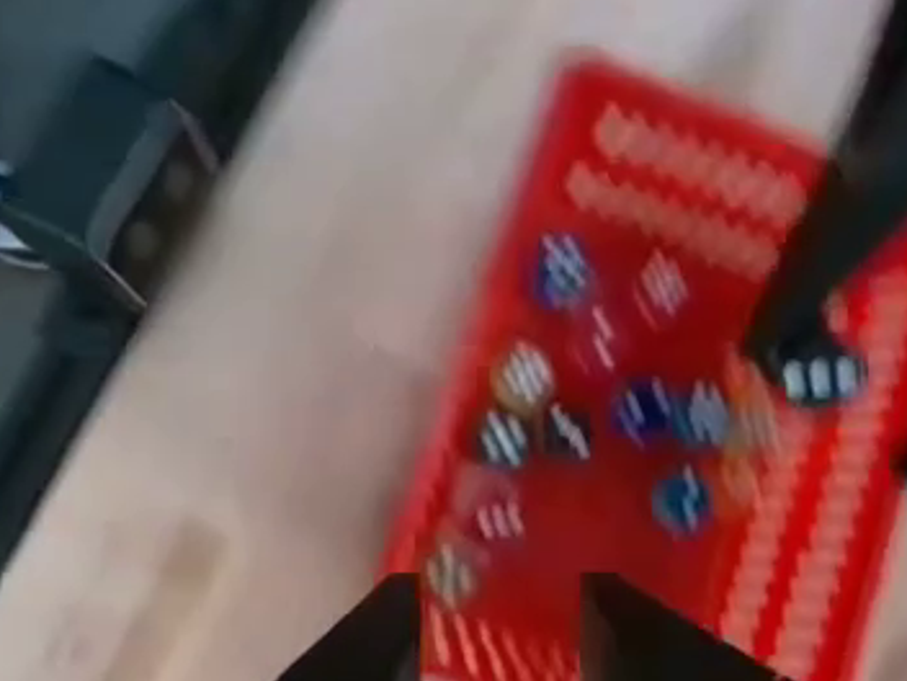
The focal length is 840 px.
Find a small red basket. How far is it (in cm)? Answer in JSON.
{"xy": [658, 205], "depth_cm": 23.9}
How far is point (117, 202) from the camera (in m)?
0.191
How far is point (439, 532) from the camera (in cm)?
23.8
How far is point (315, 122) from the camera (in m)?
0.252
